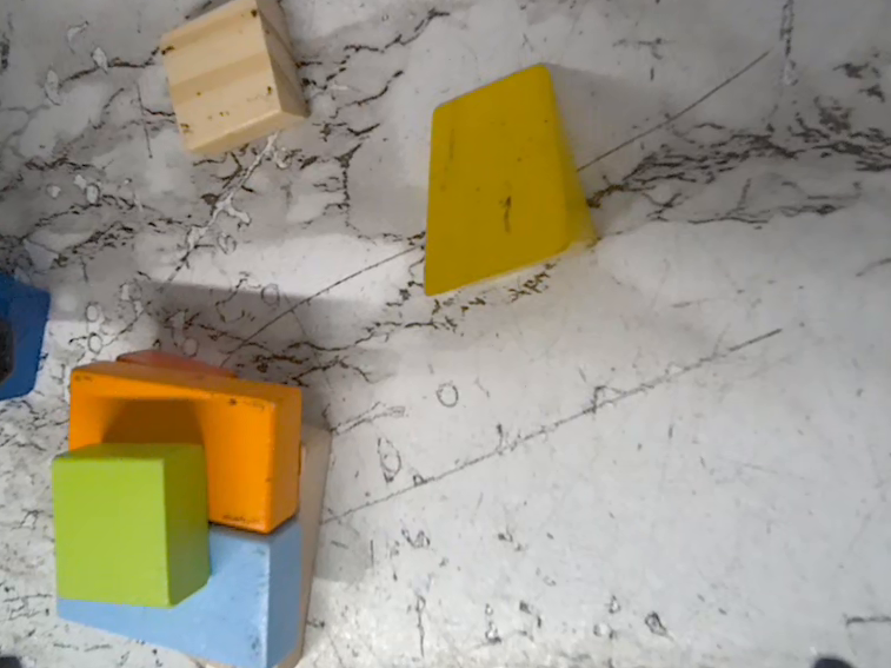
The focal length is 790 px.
**Question:** Estimate the width of the green cube at <126, 487>: is it below 0.02 m? (yes/no)
**Answer:** No.

**Question:** In the robot's view, is the tan cube at <235, 90> wider than 0.02 m? (yes/no)
**Answer:** Yes.

**Question:** In the image, going from the green cube at <126, 487> to the tan cube at <235, 90>, is the direction up or down?
**Answer:** Up.

**Question:** In image coordinates, must the orange block at <126, 398> move up or down to reach the tan cube at <235, 90>?
**Answer:** Up.

